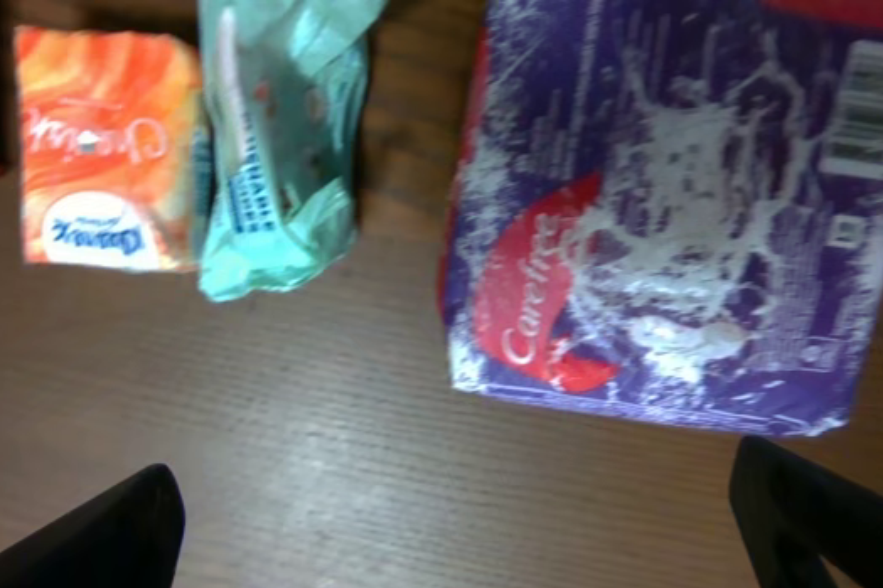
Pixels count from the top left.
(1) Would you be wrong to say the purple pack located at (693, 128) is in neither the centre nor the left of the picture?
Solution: No.
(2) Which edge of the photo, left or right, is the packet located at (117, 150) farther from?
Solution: Right.
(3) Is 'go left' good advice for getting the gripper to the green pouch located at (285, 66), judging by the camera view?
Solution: Yes.
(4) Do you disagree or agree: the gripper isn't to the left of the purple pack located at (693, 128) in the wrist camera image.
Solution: Disagree.
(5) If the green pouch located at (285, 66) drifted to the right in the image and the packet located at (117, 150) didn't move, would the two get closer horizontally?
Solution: No.
